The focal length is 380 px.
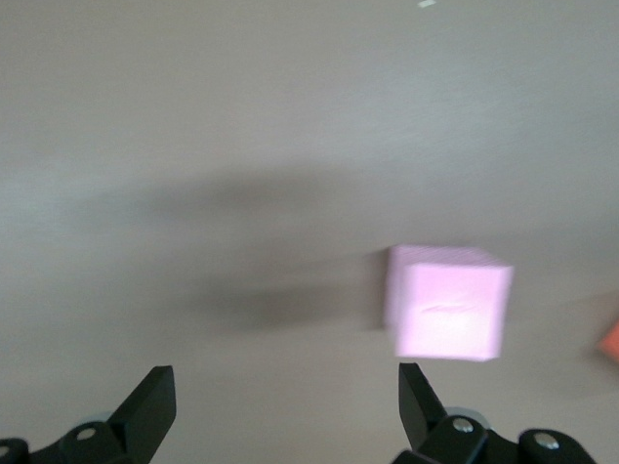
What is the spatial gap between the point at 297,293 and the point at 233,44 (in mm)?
193

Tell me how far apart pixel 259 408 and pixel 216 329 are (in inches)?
3.13

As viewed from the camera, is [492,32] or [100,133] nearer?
[492,32]

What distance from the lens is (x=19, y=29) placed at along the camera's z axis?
0.917 ft

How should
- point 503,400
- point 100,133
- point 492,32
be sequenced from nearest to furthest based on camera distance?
point 492,32 → point 100,133 → point 503,400

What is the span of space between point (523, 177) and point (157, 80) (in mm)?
282

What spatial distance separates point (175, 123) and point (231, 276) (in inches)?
4.95

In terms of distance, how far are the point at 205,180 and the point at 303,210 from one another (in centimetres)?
7.9

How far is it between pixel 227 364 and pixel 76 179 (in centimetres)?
19.3

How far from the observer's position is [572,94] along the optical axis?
0.267 m

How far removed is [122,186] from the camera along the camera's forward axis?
29.6 centimetres

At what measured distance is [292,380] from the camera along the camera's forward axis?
0.317m

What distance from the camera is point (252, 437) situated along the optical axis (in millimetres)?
329

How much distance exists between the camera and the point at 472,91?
0.271 meters

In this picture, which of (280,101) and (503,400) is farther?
(503,400)

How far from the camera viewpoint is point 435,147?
0.915 feet

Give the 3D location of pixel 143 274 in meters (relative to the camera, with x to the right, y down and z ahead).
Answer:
(-0.136, 0.035, 0.308)

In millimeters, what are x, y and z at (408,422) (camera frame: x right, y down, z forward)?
(35, 67, 132)

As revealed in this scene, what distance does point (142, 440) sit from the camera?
0.119m

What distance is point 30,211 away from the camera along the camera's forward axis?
304 mm

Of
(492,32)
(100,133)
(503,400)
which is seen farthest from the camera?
(503,400)

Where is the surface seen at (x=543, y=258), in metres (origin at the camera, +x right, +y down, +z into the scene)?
(0.181, 0.020, 0.288)

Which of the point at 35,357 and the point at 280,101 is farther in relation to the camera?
the point at 35,357
